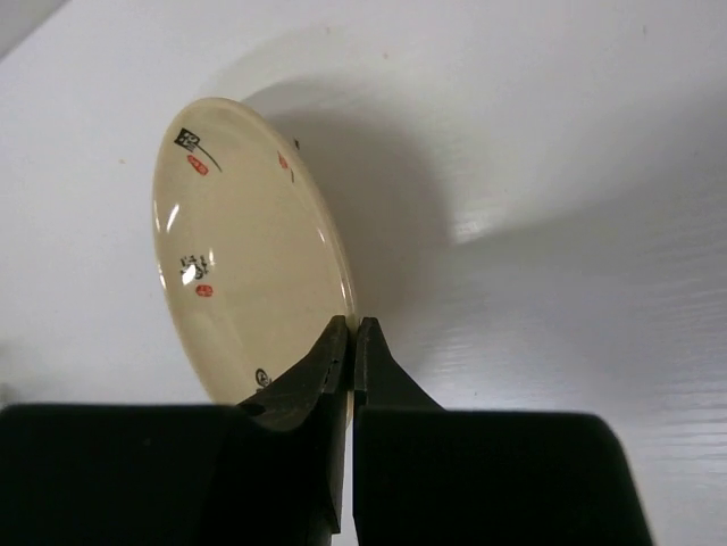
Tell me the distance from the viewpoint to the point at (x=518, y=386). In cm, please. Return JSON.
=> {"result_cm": 16.8}
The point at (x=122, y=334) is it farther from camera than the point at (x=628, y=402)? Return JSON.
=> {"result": true}
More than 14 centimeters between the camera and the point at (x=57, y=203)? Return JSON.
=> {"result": true}
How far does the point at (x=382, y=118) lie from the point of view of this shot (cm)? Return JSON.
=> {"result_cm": 16.6}
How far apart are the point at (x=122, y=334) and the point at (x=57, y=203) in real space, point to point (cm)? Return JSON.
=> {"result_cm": 8.9}
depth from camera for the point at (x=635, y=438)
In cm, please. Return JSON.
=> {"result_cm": 15.4}
